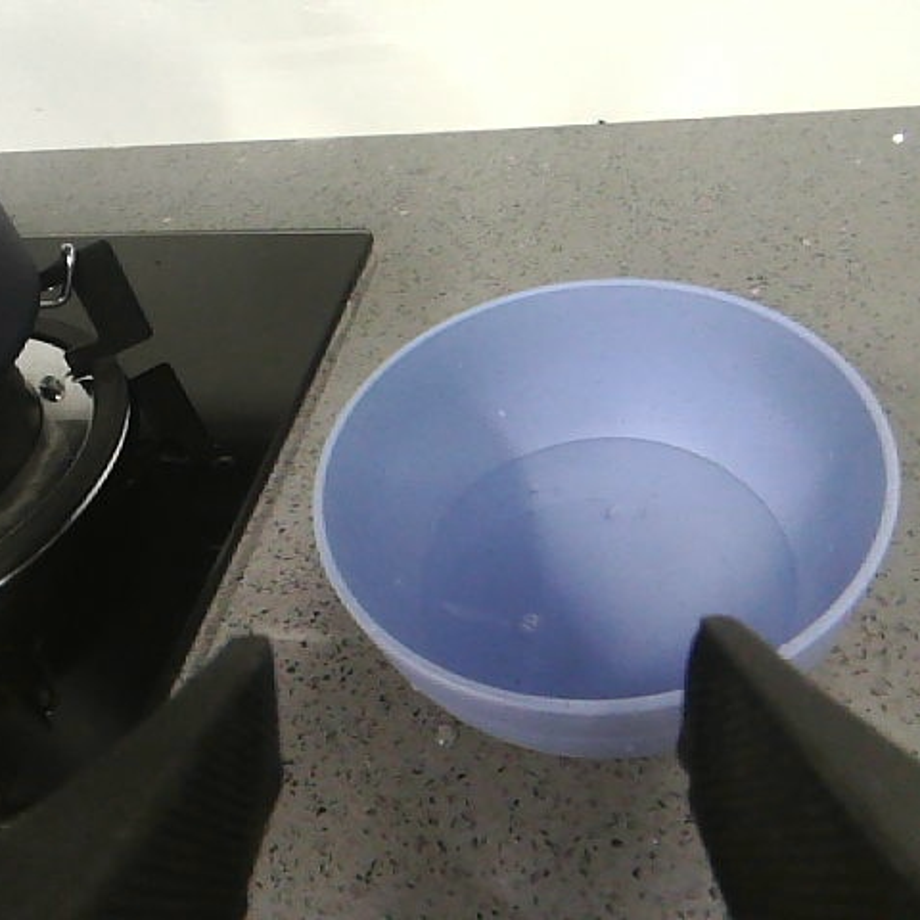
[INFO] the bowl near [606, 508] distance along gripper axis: 182 mm
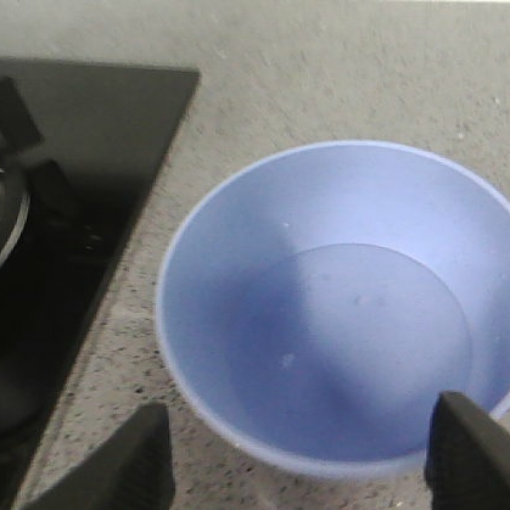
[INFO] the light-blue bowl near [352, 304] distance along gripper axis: 170 mm
